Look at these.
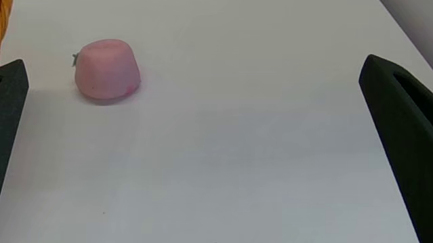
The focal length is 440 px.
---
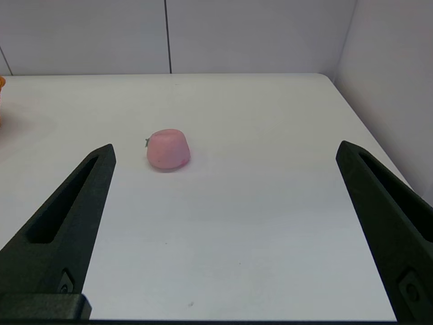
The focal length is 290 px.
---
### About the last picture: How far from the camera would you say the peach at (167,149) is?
The peach at (167,149) sits about 42.1 cm away.

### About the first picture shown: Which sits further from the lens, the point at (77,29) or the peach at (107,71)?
Probably the point at (77,29).

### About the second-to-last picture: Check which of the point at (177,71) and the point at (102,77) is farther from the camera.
The point at (177,71) lies farther out.

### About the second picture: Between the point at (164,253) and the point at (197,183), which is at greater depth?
It would be the point at (197,183).

